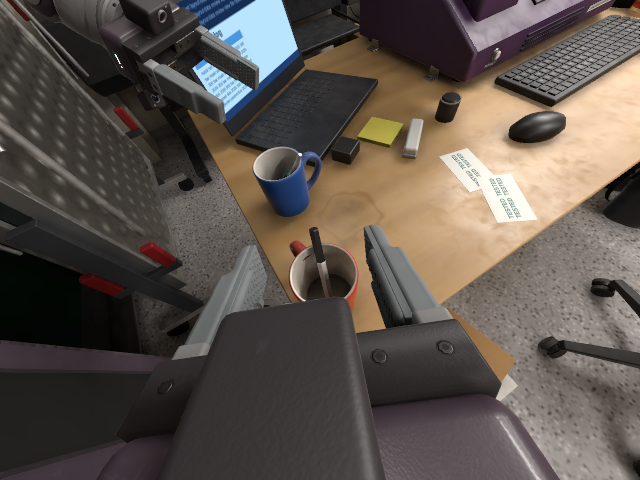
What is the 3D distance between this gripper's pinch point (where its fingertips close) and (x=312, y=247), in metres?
0.124

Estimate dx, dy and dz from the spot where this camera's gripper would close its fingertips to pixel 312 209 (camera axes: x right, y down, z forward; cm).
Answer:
(-0.9, -6.5, 27.3)

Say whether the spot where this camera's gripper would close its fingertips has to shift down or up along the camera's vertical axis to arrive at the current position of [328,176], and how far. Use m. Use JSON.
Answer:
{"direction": "up", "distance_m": 0.137}

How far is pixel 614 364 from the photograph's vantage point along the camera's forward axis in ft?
2.746

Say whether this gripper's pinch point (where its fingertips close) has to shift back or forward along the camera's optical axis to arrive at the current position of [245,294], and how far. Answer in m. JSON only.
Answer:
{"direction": "back", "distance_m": 0.042}

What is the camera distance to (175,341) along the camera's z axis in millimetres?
1068

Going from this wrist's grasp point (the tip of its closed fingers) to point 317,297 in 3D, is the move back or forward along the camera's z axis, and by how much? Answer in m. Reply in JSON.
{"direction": "forward", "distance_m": 0.182}

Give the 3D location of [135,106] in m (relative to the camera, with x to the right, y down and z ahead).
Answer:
(-1.337, -0.968, 1.682)

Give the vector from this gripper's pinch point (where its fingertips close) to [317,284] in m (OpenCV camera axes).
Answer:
(0.001, 0.058, 0.192)

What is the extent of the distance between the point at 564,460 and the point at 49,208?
61.40 inches

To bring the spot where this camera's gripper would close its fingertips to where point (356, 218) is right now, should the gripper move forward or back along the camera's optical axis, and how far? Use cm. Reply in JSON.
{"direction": "forward", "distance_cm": 25.1}

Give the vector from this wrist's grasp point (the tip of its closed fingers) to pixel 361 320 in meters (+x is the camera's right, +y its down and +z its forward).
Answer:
(0.063, 0.103, 0.165)

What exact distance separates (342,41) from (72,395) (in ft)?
7.435

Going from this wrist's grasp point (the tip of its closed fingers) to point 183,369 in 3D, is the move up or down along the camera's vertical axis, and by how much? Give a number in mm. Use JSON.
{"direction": "down", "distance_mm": 30}

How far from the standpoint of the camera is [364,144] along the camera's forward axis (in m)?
0.504

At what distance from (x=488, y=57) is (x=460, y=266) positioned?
51.8cm

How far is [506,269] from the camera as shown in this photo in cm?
105.1

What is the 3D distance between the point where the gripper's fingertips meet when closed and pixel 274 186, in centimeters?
22.5

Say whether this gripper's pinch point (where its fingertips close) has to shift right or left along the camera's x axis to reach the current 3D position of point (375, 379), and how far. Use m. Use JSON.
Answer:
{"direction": "right", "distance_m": 0.019}

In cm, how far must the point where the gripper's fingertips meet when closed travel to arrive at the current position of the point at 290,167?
29.7
